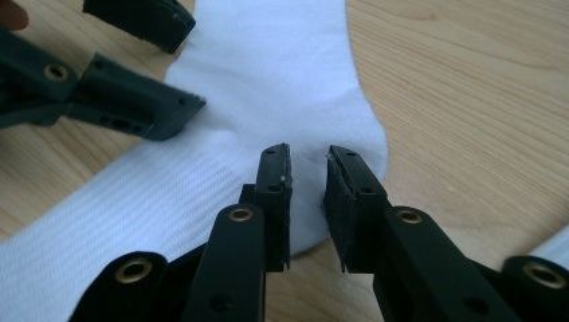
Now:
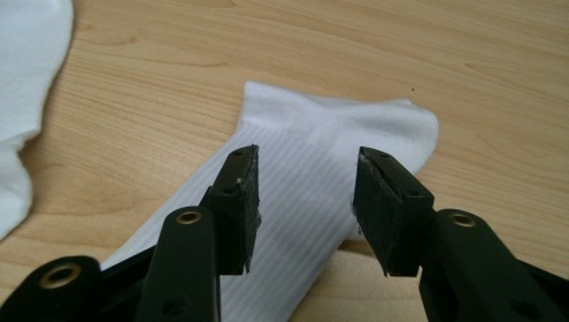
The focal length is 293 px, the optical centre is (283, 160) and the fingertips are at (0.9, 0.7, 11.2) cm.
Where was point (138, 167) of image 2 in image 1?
[479, 177]
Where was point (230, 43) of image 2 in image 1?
[553, 43]
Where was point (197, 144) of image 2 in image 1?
[546, 166]
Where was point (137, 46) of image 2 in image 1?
[440, 25]
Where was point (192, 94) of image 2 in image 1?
[523, 99]
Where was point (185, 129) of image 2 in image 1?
[526, 143]
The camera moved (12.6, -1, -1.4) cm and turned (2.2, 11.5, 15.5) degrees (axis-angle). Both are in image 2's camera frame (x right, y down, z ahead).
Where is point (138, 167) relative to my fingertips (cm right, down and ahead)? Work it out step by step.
Match in image 1: (479, 177)
Lens distortion: small
With the camera's turn undone = (479, 177) rotated by (-2.2, -11.5, -15.5) degrees = (403, 146)
Parallax in x = 403 - 138 = 265 px
Pixels from centre = 403 - 283 = 120 px
Depth = (focal length * move right - pixels from centre * move ahead) / parallax = (293 * 12.6 - 120 * (-1.4)) / 265 = (3691.8 - (-168)) / 265 = 3859.8 / 265 = 14.6 cm
Right of the camera = (x - centre x) * depth / focal length = (138 - 283) * 14.6 / 293 = -7.2 cm
Down from the camera = (y - centre y) * depth / focal length = (167 - 160) * 14.6 / 293 = 0.3 cm
Offset = (right, down, depth) - fingertips = (-7.2, 0.3, 14.6) - (0.9, 0.7, 11.2) = (-8.1, -0.4, 3.4) cm
Would closing now pinch that exact spot? no
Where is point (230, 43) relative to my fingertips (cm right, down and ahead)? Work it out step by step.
Match in image 1: (553, 43)
Lens distortion: small
With the camera's turn undone = (553, 43) rotated by (-2.2, -11.5, -15.5) degrees = (426, 19)
Parallax in x = 426 - 230 = 196 px
Pixels from centre = 426 - 283 = 143 px
Depth = (focal length * move right - pixels from centre * move ahead) / parallax = (293 * 12.6 - 143 * (-1.4)) / 196 = (3691.8 - (-200.2)) / 196 = 3892 / 196 = 19.9 cm
Right of the camera ≈ -3.7 cm
Down from the camera ≈ -8.0 cm
Offset = (right, down, depth) - fingertips = (-3.7, -8.0, 19.9) - (0.9, 0.7, 11.2) = (-4.6, -8.7, 8.7) cm
Would closing now pinch that exact spot? no
